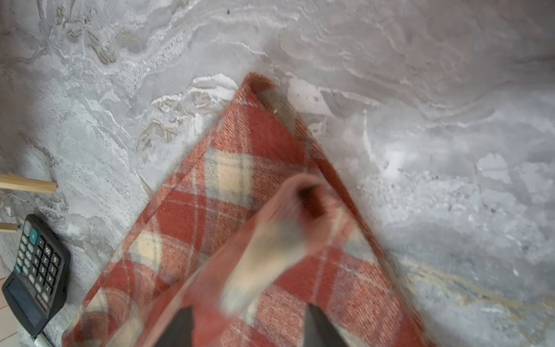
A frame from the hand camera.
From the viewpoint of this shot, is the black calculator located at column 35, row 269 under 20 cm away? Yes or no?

No.

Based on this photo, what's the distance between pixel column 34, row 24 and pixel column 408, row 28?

Pixel column 34, row 24 and pixel column 408, row 28 sit about 438 mm from each other.

